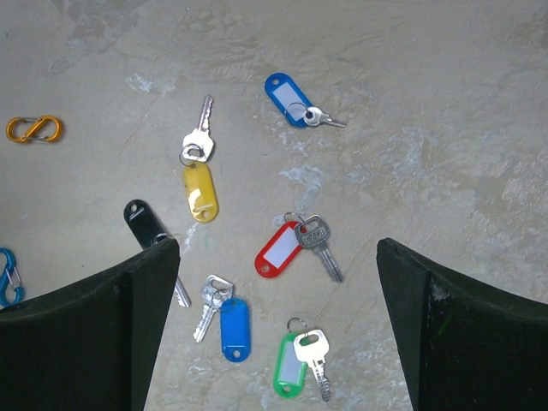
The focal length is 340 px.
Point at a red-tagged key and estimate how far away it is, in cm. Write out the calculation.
Location: (280, 250)
Opposite edges: (259, 274), (295, 233)
Size in pixels = sqrt((295 - 259)**2 + (274 - 233)**2) = 55 px
Physical size ~ 4.1 cm
Distance from the camera = focal length * physical size / size in pixels = 340 * 4.1 / 55 = 25.3 cm
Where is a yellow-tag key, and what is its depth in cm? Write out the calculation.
Location: (197, 175)
Opposite edges: (193, 161), (207, 222)
Size in pixels = sqrt((207 - 193)**2 + (222 - 161)**2) = 63 px
Physical size ~ 4.9 cm
Distance from the camera = focal length * physical size / size in pixels = 340 * 4.9 / 63 = 26.4 cm
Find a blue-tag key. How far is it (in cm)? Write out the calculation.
Location: (235, 312)
Opposite edges: (234, 298), (237, 361)
Size in pixels = sqrt((237 - 234)**2 + (361 - 298)**2) = 63 px
Physical size ~ 4.8 cm
Distance from the camera = focal length * physical size / size in pixels = 340 * 4.8 / 63 = 25.9 cm
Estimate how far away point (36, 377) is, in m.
0.065
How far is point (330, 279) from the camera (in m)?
0.250
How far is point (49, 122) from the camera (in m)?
0.287
